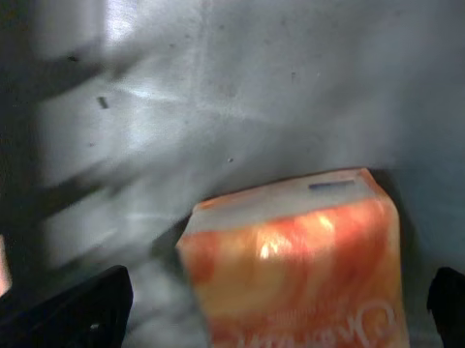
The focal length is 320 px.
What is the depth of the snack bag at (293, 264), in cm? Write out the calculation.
True size ≈ 5.3 cm
Endpoints: (188, 273), (399, 256)
Size in the image = √((399 − 188)² + (273 − 256)²) = 212 px
Depth = focal length × true size ÷ size in the image = 320 × 5.3 ÷ 212 = 8.0 cm
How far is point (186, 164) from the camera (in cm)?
9.3
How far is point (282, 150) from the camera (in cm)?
9.1
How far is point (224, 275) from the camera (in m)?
0.078
